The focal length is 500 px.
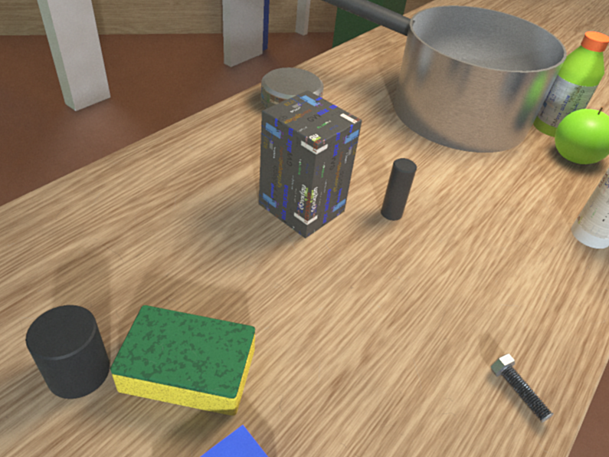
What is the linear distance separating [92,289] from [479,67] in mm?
477

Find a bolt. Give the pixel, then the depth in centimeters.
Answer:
[520, 386], 40.0 centimeters

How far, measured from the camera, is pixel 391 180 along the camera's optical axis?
0.52 meters

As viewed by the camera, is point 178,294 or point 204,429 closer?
point 204,429

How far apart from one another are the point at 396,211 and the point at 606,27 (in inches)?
32.27

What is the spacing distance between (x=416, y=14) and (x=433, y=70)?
0.11 m

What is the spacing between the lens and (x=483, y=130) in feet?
2.08

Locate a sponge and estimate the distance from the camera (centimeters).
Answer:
(185, 360), 36.9 centimeters

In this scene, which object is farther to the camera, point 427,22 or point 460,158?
point 427,22

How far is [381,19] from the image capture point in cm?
66.6

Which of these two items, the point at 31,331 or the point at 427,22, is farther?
the point at 427,22

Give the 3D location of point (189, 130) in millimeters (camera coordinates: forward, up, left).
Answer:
(637, 124, 146)

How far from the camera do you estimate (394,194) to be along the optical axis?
522 mm

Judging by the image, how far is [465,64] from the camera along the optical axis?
1.915 ft

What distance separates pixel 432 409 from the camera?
1.290ft

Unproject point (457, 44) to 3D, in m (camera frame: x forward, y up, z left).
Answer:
(0.755, 0.277, -0.230)

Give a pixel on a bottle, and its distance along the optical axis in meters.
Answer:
[574,83], 0.650 meters

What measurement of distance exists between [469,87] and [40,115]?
6.749 ft

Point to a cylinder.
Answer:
[398, 189]

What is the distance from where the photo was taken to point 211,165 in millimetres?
590

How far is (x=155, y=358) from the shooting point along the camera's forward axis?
0.37m
